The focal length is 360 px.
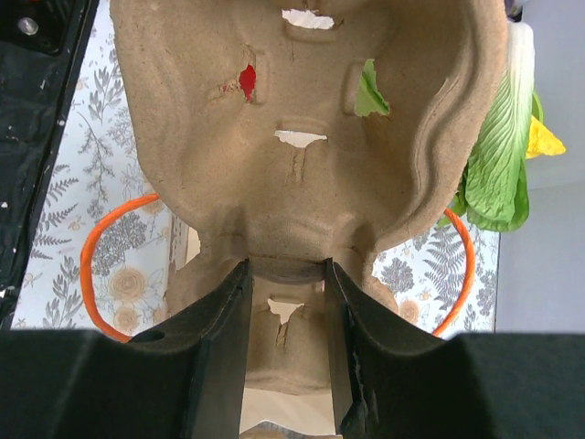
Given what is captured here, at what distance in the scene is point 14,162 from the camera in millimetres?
408

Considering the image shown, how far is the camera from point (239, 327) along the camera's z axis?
0.344ft

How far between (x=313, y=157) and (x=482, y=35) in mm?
74

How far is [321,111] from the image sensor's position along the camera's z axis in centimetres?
14.8

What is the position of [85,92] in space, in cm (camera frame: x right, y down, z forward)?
(-25.6, -16.1, 43.8)

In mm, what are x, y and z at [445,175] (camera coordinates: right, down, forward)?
(47, -15, 109)

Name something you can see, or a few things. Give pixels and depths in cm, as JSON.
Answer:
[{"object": "brown cardboard cup carrier", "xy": [302, 137], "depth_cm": 15.3}]

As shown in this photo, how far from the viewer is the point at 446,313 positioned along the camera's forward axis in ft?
1.949

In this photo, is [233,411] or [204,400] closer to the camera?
[204,400]

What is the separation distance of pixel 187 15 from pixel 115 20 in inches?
0.80

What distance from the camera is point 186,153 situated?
12.2 cm

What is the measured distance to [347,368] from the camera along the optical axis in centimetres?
8.4

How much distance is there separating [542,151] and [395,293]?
0.985 feet

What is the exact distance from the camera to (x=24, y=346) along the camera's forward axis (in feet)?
0.110

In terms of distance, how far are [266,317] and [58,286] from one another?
362 mm

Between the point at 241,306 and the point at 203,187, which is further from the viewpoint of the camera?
the point at 203,187

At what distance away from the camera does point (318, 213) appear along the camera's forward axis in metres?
0.135

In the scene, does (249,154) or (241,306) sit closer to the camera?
(241,306)
